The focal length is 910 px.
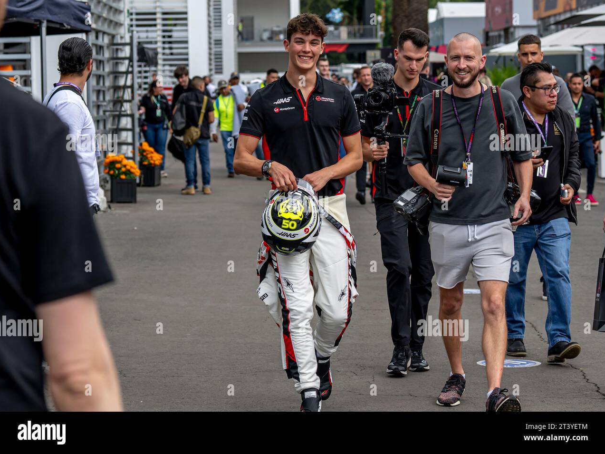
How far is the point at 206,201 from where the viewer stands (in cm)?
1609

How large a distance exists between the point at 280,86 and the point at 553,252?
2.49 metres

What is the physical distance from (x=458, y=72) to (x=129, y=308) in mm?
4098

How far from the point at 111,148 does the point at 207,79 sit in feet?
28.4

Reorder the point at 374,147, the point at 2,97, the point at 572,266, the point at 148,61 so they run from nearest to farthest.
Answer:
the point at 2,97 < the point at 374,147 < the point at 572,266 < the point at 148,61

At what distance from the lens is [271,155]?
5242mm

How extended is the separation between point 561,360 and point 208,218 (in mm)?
8369

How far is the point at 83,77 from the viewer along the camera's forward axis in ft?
20.6

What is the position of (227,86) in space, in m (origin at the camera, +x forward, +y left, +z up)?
(20.59, 1.69, 3.17)

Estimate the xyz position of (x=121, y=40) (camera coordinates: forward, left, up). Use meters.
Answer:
(19.39, 3.83, 3.96)

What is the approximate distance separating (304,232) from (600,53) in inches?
1035

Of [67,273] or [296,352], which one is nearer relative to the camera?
[67,273]

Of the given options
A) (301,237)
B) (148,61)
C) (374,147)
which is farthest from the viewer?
(148,61)

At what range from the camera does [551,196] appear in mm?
6511

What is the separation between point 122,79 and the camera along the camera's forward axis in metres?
21.0

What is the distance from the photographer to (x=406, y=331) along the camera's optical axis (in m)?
6.07

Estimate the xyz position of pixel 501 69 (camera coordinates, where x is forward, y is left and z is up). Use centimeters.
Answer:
(2497, -542, 430)

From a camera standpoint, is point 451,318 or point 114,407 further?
point 451,318

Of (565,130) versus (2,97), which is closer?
(2,97)

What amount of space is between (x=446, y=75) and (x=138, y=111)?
14805 mm

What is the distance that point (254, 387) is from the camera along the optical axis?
18.9 feet

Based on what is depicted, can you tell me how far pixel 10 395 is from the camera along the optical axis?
5.24ft

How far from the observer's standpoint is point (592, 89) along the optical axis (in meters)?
19.3
